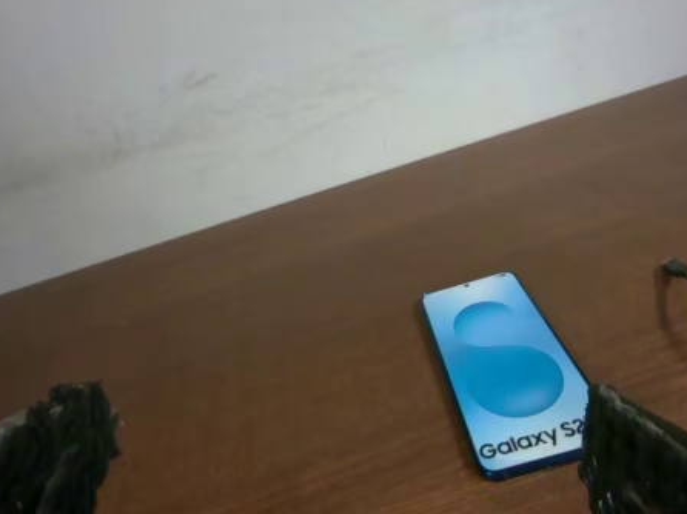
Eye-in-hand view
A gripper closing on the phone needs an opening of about 75mm.
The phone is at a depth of 297mm.
